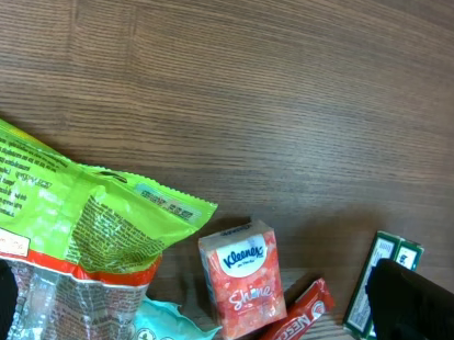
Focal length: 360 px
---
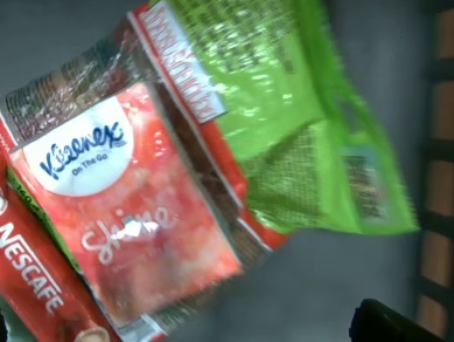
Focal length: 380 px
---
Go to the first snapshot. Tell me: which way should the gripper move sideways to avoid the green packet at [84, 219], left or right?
right
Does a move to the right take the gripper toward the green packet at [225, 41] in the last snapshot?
Yes
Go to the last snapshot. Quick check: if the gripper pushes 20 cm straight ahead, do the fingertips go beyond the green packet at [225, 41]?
Yes
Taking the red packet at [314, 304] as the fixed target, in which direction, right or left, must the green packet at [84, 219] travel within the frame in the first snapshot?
right
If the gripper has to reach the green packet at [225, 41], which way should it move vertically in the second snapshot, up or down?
up
